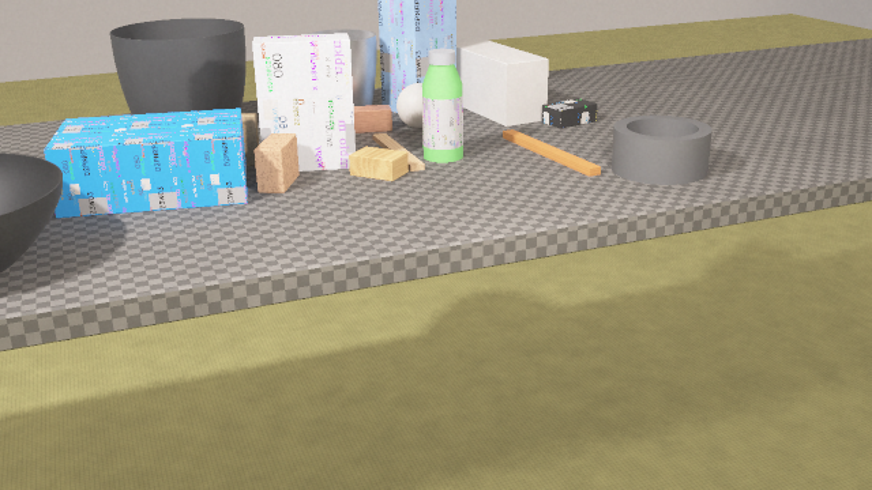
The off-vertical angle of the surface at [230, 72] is 6°.
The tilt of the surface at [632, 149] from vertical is 0°.
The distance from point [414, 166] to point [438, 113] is 66 millimeters.
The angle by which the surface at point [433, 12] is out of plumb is 0°.
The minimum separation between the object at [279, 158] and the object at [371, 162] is 56 millimeters.
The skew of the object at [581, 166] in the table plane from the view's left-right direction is 62°.
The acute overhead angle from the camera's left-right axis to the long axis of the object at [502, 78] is 63°.
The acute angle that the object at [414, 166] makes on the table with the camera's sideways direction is 69°.
